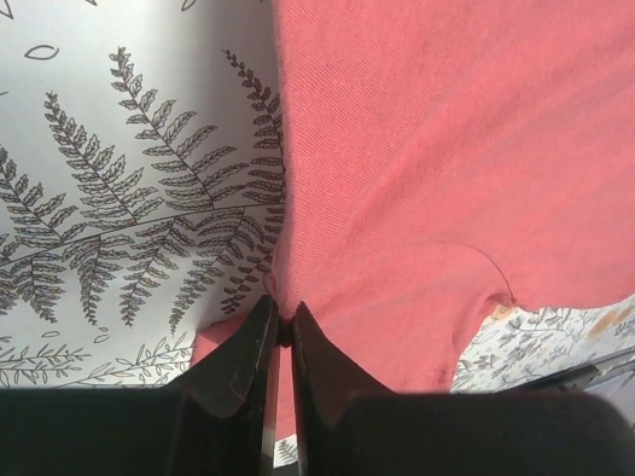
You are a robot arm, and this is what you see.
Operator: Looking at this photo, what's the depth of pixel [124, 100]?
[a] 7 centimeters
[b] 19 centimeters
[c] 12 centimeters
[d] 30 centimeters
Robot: c
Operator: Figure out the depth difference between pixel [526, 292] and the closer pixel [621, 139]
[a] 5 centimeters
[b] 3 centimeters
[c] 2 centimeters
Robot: a
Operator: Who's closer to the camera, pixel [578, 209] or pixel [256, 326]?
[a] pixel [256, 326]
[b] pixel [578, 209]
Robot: a
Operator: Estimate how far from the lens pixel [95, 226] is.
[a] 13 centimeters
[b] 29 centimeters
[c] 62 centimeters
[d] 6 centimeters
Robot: a
